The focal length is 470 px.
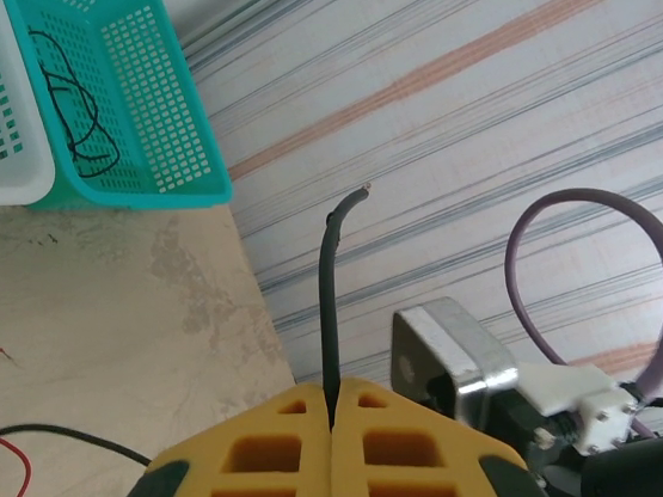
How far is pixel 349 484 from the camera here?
5.9cm

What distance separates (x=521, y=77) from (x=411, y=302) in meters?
0.402

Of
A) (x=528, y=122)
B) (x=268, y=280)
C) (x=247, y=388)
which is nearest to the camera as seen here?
(x=247, y=388)

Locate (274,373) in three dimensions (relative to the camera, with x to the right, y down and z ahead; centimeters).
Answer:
(-9.2, 20.0, 75.3)

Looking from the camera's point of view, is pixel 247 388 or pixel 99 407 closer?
pixel 99 407

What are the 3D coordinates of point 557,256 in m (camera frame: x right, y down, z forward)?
(0.351, 0.012, 0.726)

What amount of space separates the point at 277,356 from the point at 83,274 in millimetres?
376

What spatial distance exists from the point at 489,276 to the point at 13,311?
2.109 feet

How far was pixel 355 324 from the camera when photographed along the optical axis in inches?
32.88

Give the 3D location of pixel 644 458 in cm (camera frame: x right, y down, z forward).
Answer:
(12.0, 8.0, 18.1)

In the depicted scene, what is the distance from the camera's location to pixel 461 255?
2.525 feet

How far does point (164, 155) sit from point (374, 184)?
349 mm

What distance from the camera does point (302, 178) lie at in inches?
33.06

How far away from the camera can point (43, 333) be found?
0.424 m

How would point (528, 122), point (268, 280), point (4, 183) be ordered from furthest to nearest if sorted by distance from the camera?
point (268, 280), point (528, 122), point (4, 183)

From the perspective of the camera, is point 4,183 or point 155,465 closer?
point 155,465

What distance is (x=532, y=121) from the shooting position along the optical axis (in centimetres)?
71.7

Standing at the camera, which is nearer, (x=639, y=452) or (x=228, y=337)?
(x=639, y=452)

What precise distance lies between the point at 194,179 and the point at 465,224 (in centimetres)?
43.1

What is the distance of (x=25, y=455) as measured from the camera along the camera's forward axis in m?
0.376

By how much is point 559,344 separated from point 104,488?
2.130 feet

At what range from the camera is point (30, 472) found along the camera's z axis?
14.59 inches

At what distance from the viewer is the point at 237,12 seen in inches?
32.69
